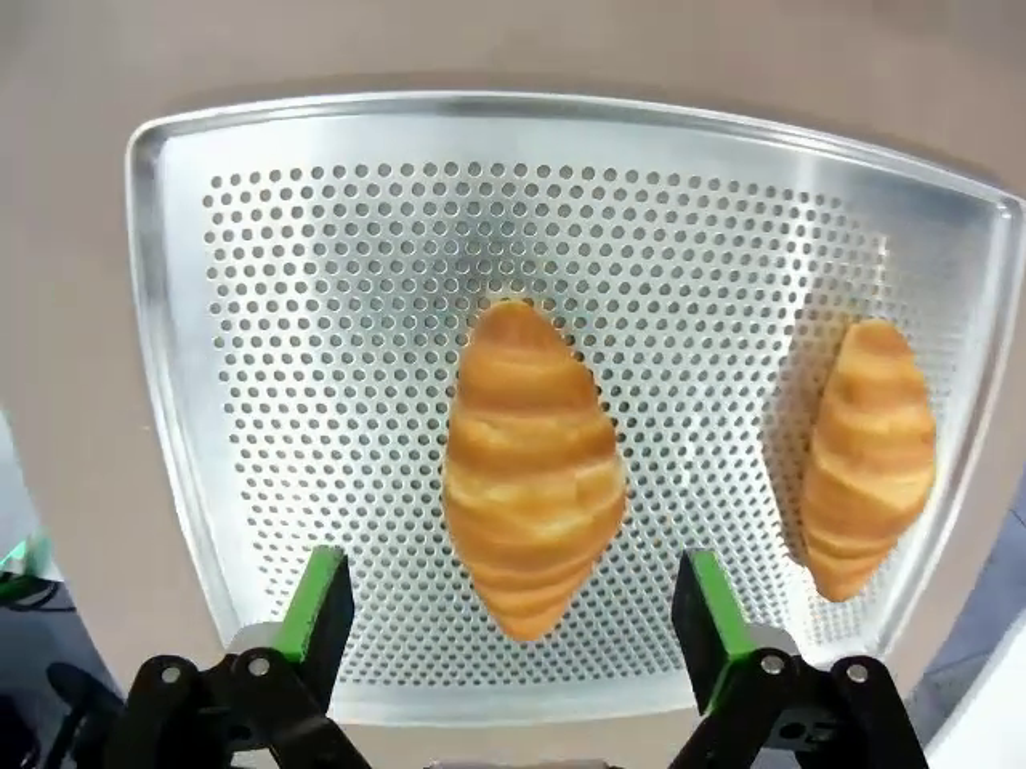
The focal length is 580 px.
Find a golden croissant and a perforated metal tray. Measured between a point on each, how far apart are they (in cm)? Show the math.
Golden croissant: at (533, 479), depth ≈ 19.0 cm
Perforated metal tray: at (326, 241), depth ≈ 19.8 cm
Offset in the image plane ≈ 11.2 cm
Depth offset = 19.8 − 19.0 = 0.8 cm
Straight-line distance = √(offset in the image plane² + depth offset²) = √(11.2² + 0.8²) = 11.2 cm
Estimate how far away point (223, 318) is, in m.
0.206
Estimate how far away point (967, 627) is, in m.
1.547
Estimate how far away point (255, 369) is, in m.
0.215
